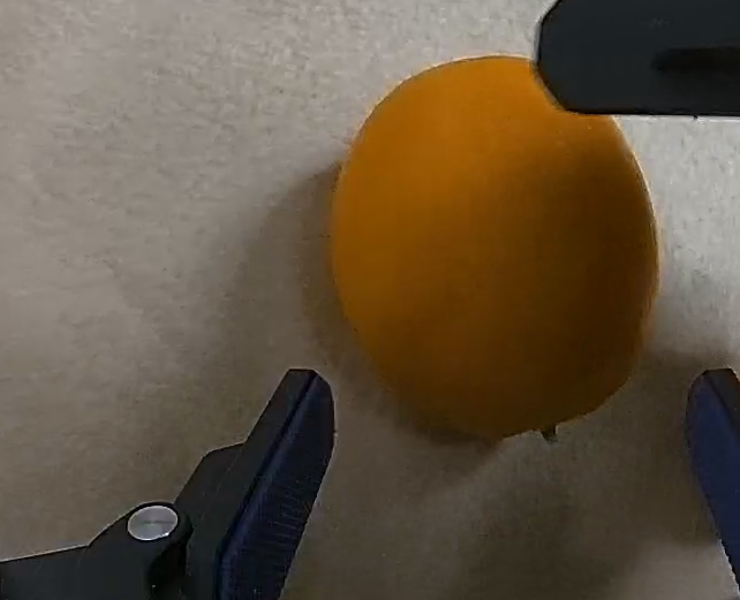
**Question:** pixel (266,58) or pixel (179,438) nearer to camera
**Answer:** Between pixel (266,58) and pixel (179,438), the one more in the foreground is pixel (179,438).

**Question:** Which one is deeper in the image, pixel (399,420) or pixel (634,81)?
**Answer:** Of pixel (634,81) and pixel (399,420), the more distant from the viewpoint is pixel (399,420).

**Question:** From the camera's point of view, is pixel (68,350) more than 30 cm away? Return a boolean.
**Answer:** false

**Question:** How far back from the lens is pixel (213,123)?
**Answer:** Pixel (213,123) appears at a camera distance of 16.3 cm.

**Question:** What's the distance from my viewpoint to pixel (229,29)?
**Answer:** Pixel (229,29) appears at a camera distance of 16.8 cm.

